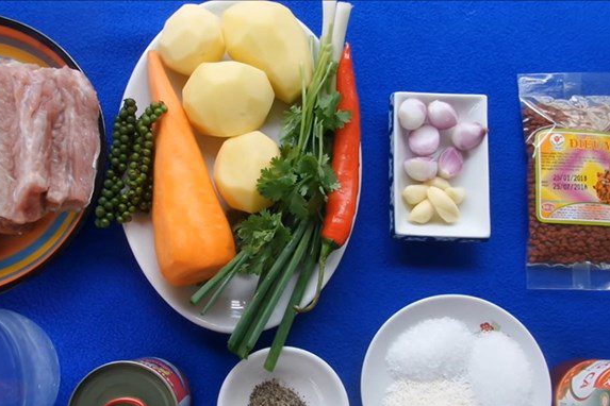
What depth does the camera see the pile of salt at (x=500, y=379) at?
That's 50.6 centimeters.
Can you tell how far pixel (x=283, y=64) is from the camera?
The depth is 49.9 centimeters.
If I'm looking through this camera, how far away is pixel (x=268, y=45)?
Approximately 49.6 centimeters.
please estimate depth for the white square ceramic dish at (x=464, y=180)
The depth is 53.4 centimeters.
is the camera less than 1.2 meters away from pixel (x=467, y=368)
Yep
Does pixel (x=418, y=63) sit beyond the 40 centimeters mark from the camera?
Yep
